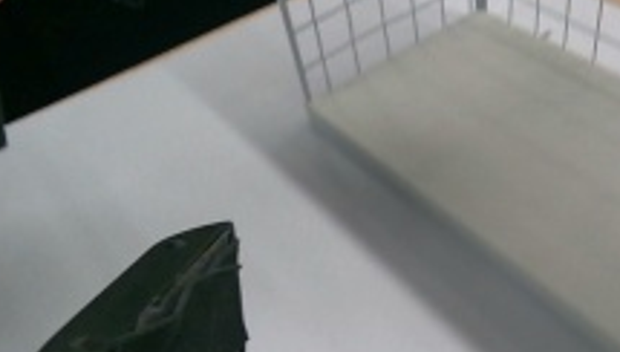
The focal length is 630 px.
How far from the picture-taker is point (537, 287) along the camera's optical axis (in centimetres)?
27.3

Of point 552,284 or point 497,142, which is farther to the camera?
point 497,142

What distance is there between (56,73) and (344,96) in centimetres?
104.7

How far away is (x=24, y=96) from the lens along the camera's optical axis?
1305 millimetres

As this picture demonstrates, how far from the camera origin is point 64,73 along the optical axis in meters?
1.322

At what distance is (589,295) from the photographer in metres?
0.259

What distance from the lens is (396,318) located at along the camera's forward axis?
0.961ft

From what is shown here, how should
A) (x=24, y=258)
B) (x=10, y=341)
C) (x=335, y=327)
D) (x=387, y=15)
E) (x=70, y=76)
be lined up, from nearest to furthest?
(x=335, y=327)
(x=10, y=341)
(x=24, y=258)
(x=387, y=15)
(x=70, y=76)

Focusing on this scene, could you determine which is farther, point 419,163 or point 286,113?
point 286,113

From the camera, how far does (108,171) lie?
425mm

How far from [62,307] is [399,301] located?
0.582ft

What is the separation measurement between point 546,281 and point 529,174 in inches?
2.80

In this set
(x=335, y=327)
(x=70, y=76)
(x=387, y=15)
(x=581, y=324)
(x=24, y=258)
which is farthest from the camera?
(x=70, y=76)

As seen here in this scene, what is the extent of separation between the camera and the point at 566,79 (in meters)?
0.371

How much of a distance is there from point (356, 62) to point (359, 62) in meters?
0.026

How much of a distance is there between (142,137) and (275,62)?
4.23 inches

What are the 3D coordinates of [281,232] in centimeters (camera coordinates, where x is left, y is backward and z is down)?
(1.4, -35.2, 3.1)

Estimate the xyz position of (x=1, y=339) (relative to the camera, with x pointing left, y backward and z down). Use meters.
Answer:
(0.153, -0.343, 0.083)

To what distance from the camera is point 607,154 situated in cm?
31.8

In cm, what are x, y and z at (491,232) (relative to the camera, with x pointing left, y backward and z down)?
(-9.0, -29.8, 2.7)

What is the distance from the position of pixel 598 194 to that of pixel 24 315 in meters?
0.303

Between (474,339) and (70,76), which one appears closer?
(474,339)

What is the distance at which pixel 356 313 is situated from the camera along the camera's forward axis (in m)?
0.301
